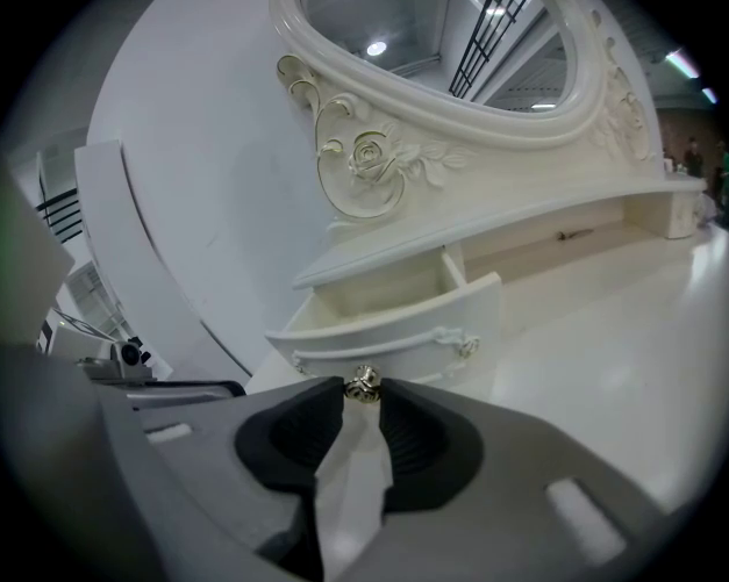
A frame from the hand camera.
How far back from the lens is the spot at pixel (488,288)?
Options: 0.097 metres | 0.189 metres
0.097 metres
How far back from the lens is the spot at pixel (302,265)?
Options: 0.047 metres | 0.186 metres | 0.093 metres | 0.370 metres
0.370 metres
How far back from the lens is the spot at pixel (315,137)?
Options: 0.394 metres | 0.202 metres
0.202 metres
